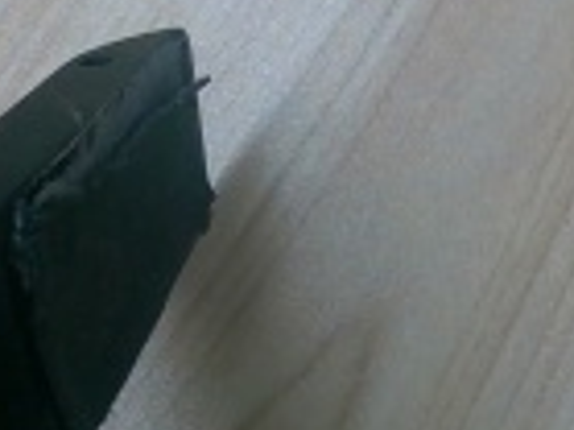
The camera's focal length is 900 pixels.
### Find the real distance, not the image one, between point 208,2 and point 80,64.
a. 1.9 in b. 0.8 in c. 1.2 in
c

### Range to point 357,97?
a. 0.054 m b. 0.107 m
b

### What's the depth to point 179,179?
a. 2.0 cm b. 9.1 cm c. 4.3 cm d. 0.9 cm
b

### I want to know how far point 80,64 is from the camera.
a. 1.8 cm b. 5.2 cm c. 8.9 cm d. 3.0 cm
c

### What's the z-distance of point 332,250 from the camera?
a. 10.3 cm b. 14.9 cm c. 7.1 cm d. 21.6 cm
a

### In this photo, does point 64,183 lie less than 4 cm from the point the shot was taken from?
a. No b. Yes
a

